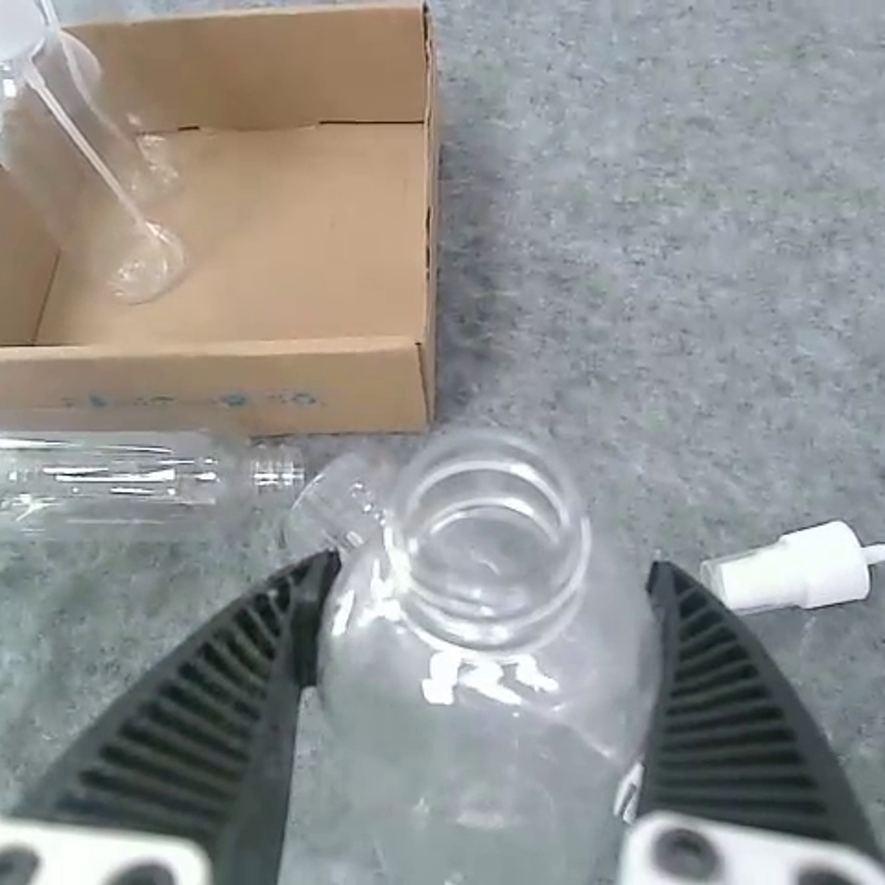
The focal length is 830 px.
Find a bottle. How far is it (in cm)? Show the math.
Location: (491, 668)
Edge pixels: (319, 658), (659, 658)
Span in pixels = 659 − 319 = 340 px
Real span ≈ 4.6 cm
Depth = focal length × real span / span in pixels = 830 × 4.6 / 340 = 11.2 cm
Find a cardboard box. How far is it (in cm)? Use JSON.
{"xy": [294, 115], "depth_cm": 37.2}
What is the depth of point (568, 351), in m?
0.32
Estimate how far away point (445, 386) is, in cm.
31.4
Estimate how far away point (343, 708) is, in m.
0.12
